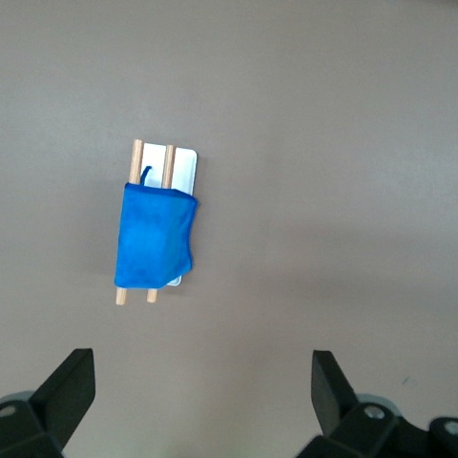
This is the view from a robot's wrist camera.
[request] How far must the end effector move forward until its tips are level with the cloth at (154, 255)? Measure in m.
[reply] 0.385 m
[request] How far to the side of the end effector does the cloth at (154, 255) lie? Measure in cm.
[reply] left 9.7 cm
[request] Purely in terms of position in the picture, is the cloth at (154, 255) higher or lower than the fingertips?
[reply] higher
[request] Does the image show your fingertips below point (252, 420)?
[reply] no
